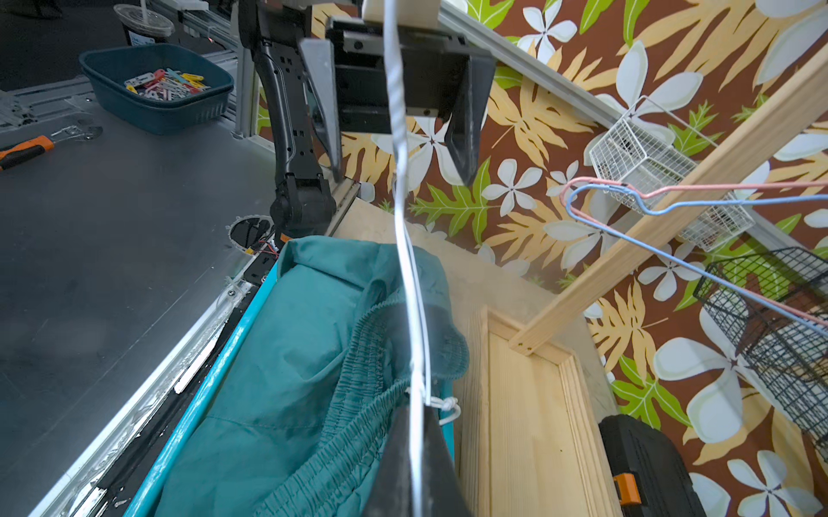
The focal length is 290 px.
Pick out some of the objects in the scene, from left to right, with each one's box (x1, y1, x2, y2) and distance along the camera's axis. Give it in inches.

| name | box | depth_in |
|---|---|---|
| dark teal plastic basin | [79, 44, 233, 135] | 22.0 |
| clear plastic cup | [114, 4, 175, 46] | 24.5 |
| teal fabric garment | [155, 237, 468, 517] | 10.0 |
| white wire basket | [589, 96, 754, 251] | 21.1 |
| black tool case | [599, 415, 705, 517] | 18.4 |

